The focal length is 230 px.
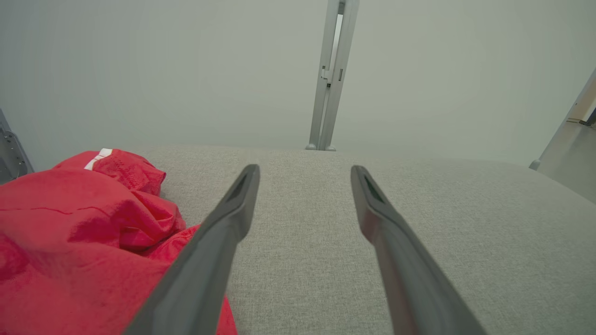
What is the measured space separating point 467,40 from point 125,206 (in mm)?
911

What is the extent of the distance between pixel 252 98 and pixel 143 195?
535mm

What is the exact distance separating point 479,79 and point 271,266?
0.888m

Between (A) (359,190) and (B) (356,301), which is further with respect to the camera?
(B) (356,301)

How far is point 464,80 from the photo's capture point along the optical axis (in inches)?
28.77

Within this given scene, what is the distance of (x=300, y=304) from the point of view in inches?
8.14

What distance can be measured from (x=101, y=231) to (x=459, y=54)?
0.918 metres

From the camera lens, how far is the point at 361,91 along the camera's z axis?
2.368 ft

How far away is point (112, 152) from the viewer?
0.243 meters

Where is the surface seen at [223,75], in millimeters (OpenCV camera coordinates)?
(-218, -250, 671)

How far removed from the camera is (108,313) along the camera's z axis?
0.477 ft

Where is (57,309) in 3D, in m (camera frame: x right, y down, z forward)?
(-0.169, 0.105, 0.147)

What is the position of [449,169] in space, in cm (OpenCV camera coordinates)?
(32.1, 2.0, 47.5)

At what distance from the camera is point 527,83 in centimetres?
75.3

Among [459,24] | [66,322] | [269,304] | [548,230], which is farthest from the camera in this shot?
[459,24]

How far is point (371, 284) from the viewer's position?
0.229 meters

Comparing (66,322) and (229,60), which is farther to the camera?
(229,60)

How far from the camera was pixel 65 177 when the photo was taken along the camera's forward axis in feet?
0.676

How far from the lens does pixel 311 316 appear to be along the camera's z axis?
20.0 cm

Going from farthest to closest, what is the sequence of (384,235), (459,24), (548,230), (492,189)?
(459,24) > (492,189) > (548,230) > (384,235)

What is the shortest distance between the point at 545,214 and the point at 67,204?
64.6cm

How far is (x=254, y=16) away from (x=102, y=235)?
62.3 cm
